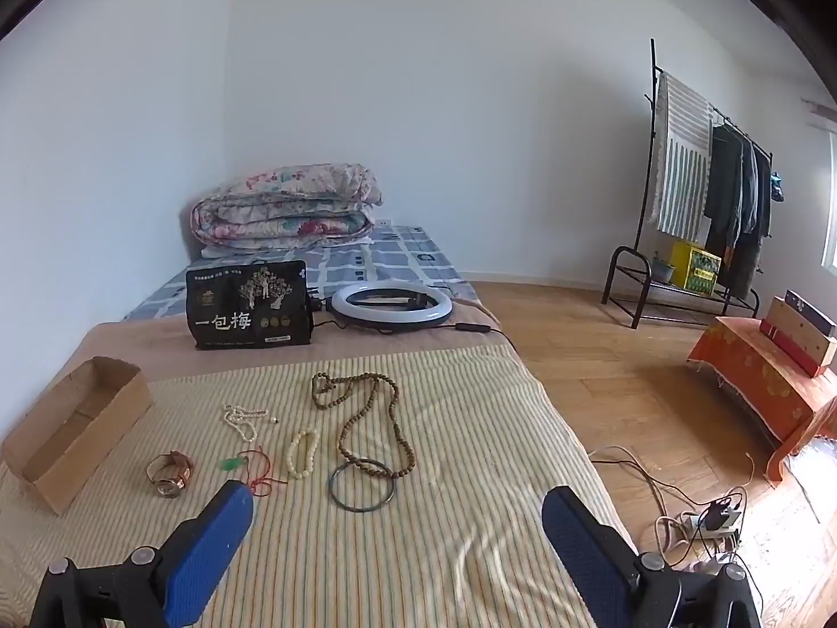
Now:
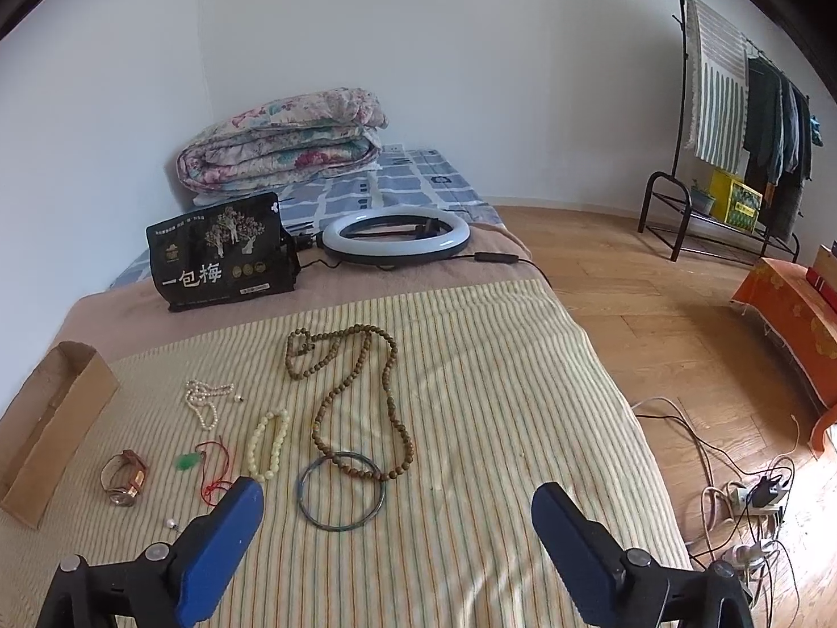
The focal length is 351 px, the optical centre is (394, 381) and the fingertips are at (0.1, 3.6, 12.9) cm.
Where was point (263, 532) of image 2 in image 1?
[302, 514]
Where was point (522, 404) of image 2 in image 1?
[492, 431]
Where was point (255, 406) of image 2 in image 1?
[288, 426]
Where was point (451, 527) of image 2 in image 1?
[445, 508]
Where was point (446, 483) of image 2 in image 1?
[439, 480]
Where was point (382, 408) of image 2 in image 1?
[390, 431]
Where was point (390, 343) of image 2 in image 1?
[394, 387]
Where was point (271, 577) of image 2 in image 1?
[310, 546]
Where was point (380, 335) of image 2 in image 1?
[385, 381]
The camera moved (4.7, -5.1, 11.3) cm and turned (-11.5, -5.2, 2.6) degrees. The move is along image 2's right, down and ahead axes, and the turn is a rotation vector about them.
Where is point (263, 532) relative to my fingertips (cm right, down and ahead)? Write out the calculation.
Match in image 1: (302, 514)
Lens distortion: too large to triangulate
Estimated depth ≈ 24.6 cm
Right of the camera ≈ -10.4 cm
Down from the camera ≈ 12.0 cm
From the fingertips = (right, down, depth) - fingertips = (-10.4, 12.0, 24.6) - (0.1, 3.6, 12.9) = (-10.5, 8.4, 11.7) cm
If I closed now, would that point be between the fingertips? no
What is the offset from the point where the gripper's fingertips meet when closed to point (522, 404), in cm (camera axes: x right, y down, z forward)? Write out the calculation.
Match in image 1: (492, 431)
Lens distortion: small
Without the rotation = (492, 431) rotated by (11.5, 5.2, -2.6) degrees = (527, 355)
Parallax in y = 355 - 404 = -49 px
Pixels from centre = 355 - 381 = -26 px
Depth = (focal length · move down - pixels from centre · move ahead) / parallax = (351 · (-5.1) - (-26) · 11.3) / (-49) = (-1790.1 - (-293.8)) / (-49) = -1496.3 / (-49) = 30.5 cm
Right of the camera ≈ 11.8 cm
Down from the camera ≈ 2.1 cm
From the fingertips = (right, down, depth) - fingertips = (11.8, 2.1, 30.5) - (0.1, 3.6, 12.9) = (11.7, -1.5, 17.6) cm
If I closed now, would that point be between the fingertips? no
